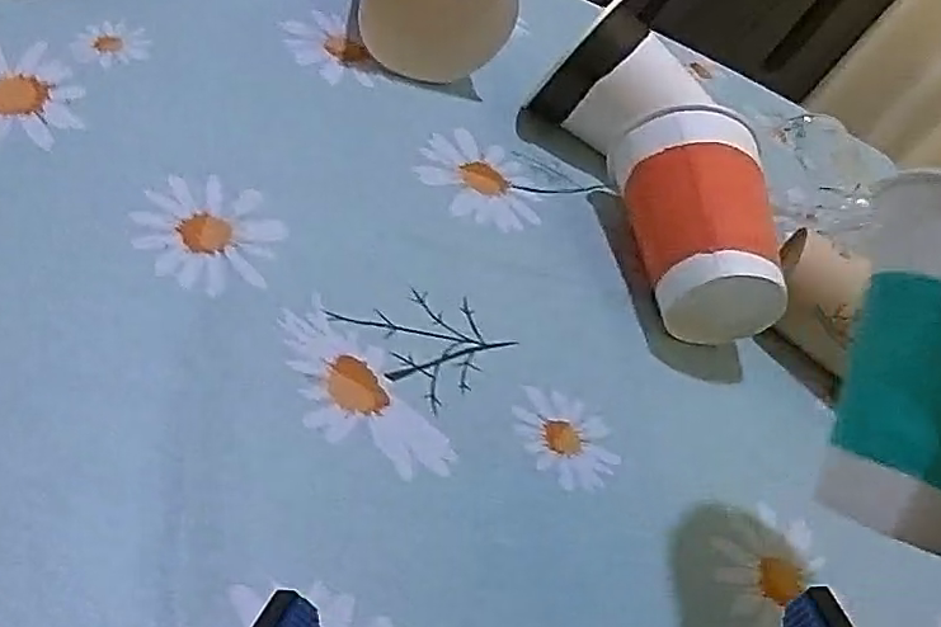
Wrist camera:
### From this camera angle, which side of the orange-banded cup @ column 690, row 174 should you search to find the green-banded paper cup @ column 936, row 438: right or left? Format: JSON
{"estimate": "right"}

### From the camera's viewpoint, would 'go right of the green-banded paper cup @ column 936, row 438' be a good hint for finding the orange-banded cup @ column 690, row 174? Format: JSON
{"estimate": "no"}

### With a depth crop keeping only points closer than some threshold, which of the green-banded paper cup @ column 936, row 438 or the pink-based cup @ column 436, row 14 could be kept while the other is removed? Format: JSON
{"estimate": "the green-banded paper cup"}

